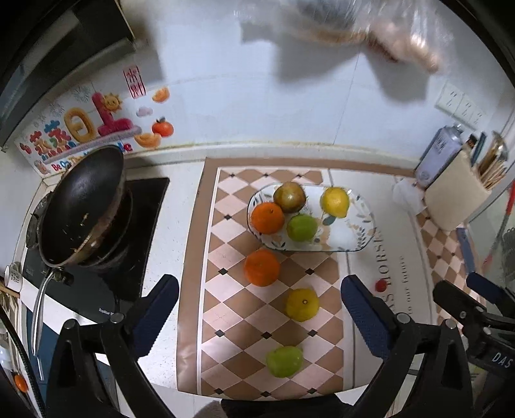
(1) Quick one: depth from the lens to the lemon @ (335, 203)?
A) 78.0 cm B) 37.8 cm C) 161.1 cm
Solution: B
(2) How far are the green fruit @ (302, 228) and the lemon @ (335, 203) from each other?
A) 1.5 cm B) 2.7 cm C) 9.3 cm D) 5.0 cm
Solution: C
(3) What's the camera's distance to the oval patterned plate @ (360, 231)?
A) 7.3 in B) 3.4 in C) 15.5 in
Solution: C
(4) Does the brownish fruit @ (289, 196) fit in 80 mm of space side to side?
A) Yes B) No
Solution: A
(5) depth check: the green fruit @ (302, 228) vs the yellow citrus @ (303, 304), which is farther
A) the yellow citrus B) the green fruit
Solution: B
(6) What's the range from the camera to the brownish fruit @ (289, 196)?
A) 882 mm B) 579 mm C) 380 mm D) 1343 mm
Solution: C
